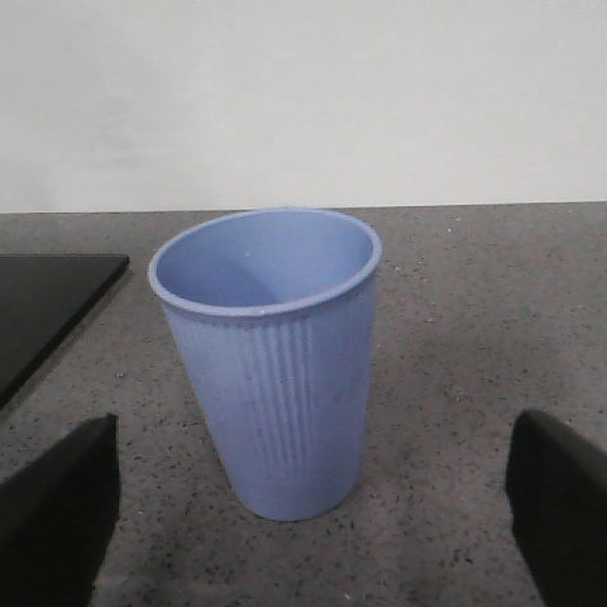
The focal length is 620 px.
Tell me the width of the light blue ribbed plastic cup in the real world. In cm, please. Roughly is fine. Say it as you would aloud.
Seven centimetres
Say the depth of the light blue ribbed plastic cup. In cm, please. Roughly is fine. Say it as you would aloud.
Twenty-seven centimetres
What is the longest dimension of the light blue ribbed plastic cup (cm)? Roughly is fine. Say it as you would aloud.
Twelve centimetres
